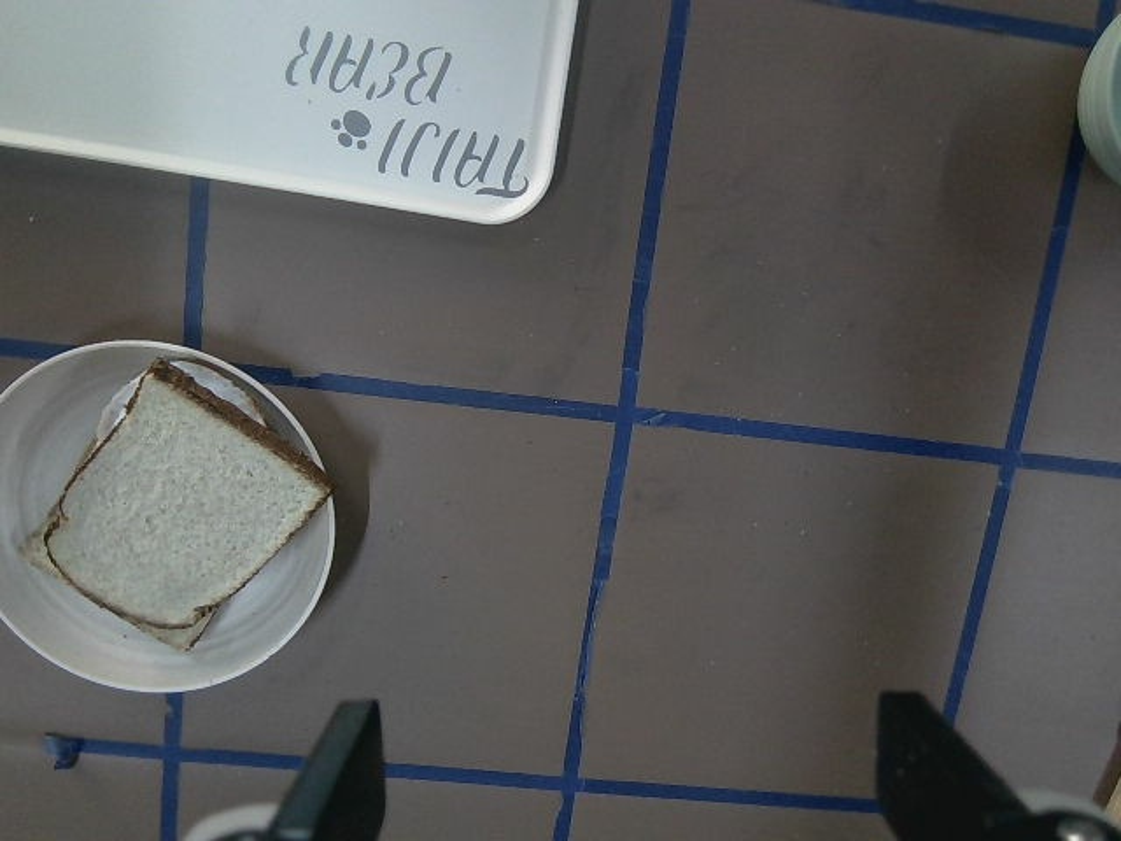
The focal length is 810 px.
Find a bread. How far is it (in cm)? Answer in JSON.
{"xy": [193, 491], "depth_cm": 42.3}
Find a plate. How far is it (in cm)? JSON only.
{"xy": [53, 407], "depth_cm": 44.1}
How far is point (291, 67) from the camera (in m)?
0.425
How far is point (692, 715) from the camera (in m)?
0.514
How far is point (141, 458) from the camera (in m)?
0.413
